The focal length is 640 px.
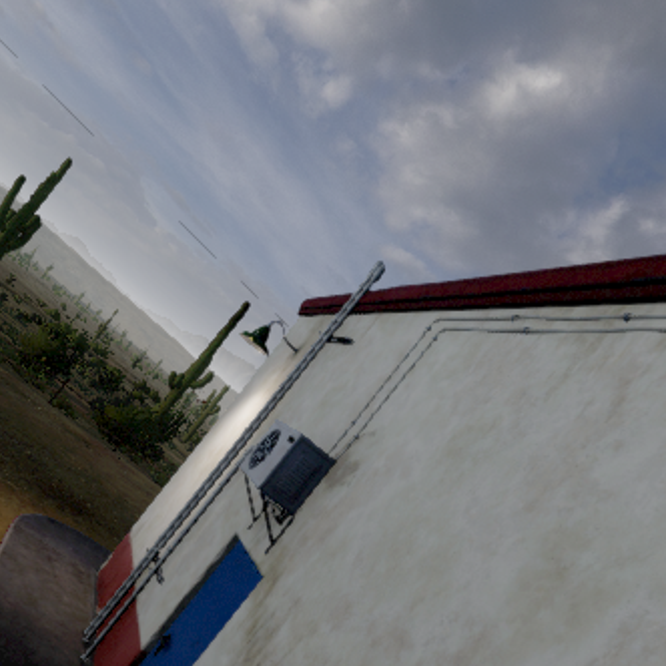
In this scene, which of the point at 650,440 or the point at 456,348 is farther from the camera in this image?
the point at 456,348

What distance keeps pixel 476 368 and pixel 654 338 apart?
1301 millimetres

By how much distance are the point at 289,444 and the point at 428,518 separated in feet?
5.18

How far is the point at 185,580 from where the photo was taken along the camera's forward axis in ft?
18.9

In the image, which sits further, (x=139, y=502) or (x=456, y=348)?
(x=139, y=502)

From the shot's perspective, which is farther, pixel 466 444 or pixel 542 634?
pixel 466 444

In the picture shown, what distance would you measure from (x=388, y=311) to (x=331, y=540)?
293 cm

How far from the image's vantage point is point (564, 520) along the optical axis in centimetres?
284

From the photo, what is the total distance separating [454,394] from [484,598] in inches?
70.5

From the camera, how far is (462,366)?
465 centimetres

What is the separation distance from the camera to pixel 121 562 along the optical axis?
7962 millimetres

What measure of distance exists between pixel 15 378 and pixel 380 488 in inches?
742

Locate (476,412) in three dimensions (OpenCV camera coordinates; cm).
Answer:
(88, 52, 406)

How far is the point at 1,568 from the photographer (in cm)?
665

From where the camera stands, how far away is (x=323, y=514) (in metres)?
4.59

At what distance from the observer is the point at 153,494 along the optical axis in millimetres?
18181

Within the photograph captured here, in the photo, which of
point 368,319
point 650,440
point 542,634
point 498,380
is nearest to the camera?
point 542,634

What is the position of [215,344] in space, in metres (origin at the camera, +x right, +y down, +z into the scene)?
(-7.63, 0.95, 41.30)

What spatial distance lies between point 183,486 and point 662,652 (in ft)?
22.7

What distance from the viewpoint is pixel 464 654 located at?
2655 millimetres

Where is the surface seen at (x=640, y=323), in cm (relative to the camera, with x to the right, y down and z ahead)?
(155, -1, 350)

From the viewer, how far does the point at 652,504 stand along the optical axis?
2573 millimetres

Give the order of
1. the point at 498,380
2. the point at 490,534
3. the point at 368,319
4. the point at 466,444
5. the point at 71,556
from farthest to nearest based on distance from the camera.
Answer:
the point at 71,556
the point at 368,319
the point at 498,380
the point at 466,444
the point at 490,534
